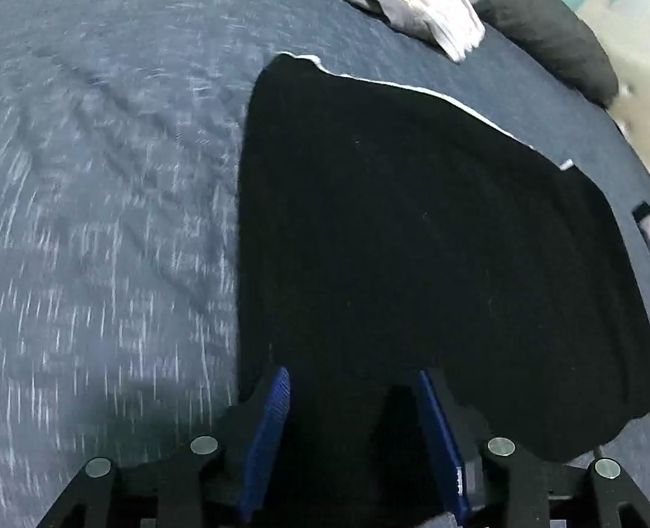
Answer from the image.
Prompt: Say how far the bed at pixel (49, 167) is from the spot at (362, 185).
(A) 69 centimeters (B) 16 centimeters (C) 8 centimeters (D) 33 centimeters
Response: B

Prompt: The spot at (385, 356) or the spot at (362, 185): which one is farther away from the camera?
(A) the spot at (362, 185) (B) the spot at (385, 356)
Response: A

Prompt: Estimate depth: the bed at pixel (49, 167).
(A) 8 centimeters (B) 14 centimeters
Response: B

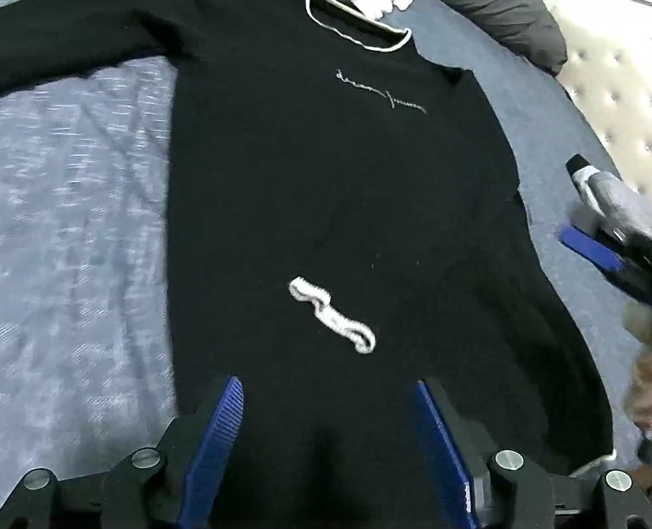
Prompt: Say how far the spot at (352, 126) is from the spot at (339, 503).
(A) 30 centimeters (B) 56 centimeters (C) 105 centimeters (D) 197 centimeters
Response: A

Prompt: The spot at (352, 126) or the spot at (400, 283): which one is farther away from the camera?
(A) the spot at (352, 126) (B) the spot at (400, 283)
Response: A

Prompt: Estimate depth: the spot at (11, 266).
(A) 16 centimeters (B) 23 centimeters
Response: A

